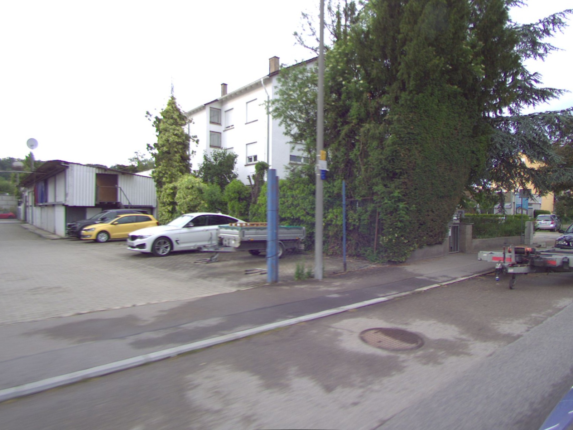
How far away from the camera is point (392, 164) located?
32.2 ft

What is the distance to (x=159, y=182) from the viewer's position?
2339 cm

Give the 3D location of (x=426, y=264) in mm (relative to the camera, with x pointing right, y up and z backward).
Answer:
(3919, -1346, -9837)

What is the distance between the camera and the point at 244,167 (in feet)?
81.2

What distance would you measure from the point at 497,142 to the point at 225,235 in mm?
10042

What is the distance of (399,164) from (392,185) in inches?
23.0

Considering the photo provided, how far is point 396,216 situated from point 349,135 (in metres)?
2.96

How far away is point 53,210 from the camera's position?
90.2 feet

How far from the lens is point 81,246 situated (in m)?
16.5

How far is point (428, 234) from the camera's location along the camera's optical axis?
35.6 ft

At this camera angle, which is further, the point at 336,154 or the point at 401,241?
the point at 336,154

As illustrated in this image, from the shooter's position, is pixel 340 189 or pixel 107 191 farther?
pixel 107 191

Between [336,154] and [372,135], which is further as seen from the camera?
[336,154]

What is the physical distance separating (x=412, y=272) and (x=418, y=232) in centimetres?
205

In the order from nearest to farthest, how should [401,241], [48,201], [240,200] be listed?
[401,241]
[240,200]
[48,201]

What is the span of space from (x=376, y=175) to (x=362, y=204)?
1460 millimetres

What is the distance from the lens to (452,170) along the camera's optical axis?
10931 mm

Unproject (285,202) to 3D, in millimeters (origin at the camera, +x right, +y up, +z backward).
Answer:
(-9, 480, -13816)

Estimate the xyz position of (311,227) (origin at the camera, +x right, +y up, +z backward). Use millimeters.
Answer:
(944, -432, -13166)

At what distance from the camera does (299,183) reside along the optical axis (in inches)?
523

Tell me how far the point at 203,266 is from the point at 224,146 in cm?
1819

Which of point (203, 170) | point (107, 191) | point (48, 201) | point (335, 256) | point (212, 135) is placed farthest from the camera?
point (48, 201)

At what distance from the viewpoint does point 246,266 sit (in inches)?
395
